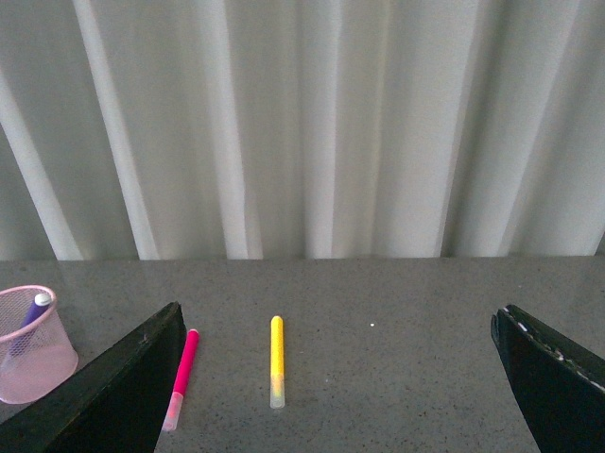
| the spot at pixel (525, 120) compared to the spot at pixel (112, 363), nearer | The spot at pixel (112, 363) |
